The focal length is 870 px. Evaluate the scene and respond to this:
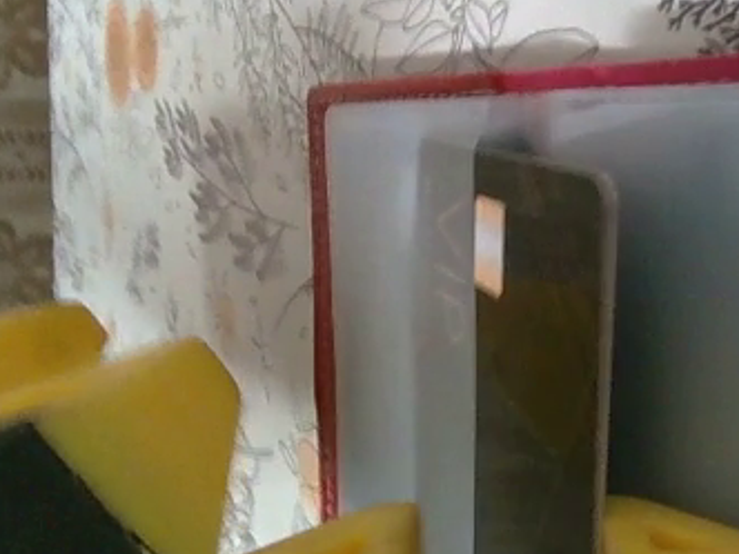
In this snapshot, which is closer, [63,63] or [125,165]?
[125,165]

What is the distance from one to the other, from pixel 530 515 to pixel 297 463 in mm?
123

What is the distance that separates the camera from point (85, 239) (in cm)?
40.5

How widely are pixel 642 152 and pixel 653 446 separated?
0.106 feet

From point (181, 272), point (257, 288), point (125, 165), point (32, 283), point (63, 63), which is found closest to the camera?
point (257, 288)

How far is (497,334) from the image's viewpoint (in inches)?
3.60

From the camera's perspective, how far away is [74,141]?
41.4 centimetres

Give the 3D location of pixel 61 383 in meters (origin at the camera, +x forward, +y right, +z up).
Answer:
(0.134, -0.044, -0.015)

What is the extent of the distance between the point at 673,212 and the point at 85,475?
81mm

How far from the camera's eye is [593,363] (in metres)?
0.080

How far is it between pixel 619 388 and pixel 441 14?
0.068 meters

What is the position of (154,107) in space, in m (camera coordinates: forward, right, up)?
(0.288, -0.068, 0.055)

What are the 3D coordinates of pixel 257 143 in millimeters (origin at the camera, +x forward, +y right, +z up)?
(210, -26, 32)

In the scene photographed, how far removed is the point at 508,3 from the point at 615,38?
2.3cm

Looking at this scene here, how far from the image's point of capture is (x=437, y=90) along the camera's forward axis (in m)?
0.138

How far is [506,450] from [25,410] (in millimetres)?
65

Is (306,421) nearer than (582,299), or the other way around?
(582,299)

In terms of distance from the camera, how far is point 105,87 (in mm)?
350

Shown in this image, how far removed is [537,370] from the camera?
86 millimetres

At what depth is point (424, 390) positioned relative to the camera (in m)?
0.137

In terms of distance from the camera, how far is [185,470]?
0.133 m

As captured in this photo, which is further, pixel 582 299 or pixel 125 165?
pixel 125 165

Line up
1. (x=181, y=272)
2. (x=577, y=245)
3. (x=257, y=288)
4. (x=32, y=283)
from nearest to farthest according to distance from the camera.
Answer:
(x=577, y=245) → (x=257, y=288) → (x=181, y=272) → (x=32, y=283)
